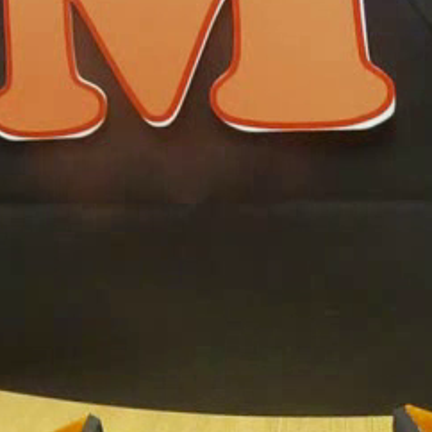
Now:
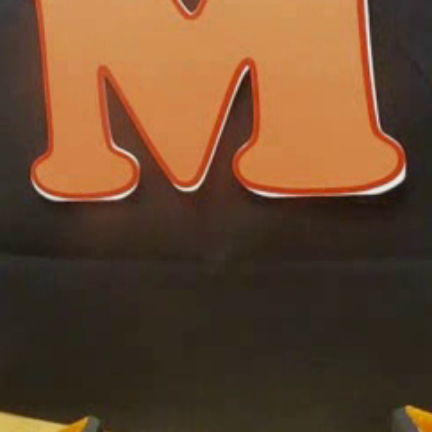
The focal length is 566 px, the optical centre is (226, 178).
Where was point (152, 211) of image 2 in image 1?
[120, 150]
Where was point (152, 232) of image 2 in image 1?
[119, 174]
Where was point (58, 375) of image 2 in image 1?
[13, 337]
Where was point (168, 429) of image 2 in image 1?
[134, 392]
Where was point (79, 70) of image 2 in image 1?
out of view
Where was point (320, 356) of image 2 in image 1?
[298, 308]
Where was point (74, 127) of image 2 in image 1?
[35, 58]
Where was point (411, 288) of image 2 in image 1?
[396, 233]
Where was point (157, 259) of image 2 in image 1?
[123, 204]
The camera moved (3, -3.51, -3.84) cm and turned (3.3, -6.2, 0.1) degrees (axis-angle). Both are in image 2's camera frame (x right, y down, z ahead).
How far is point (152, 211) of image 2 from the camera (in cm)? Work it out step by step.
Match in image 1: (120, 150)
Lens distortion: too large to triangulate
Depth by eye ≈ 54.5 cm
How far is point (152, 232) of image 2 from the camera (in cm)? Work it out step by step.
Match in image 1: (119, 174)
Lens distortion: too large to triangulate
Depth by eye ≈ 55.3 cm
